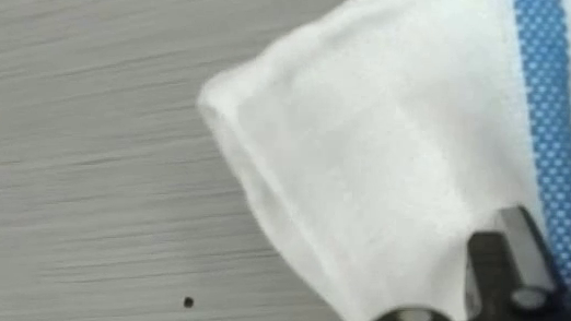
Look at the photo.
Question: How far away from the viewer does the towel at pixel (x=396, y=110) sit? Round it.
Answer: 16 centimetres

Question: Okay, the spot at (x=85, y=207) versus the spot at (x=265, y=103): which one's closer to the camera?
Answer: The spot at (x=265, y=103)

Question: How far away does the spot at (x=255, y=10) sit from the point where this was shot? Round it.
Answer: 26 centimetres

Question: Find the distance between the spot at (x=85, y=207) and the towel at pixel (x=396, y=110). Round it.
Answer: 18 centimetres

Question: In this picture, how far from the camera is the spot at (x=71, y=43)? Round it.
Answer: 30 centimetres

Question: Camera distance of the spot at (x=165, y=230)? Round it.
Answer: 30 centimetres

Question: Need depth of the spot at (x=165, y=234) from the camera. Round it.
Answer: 30 centimetres

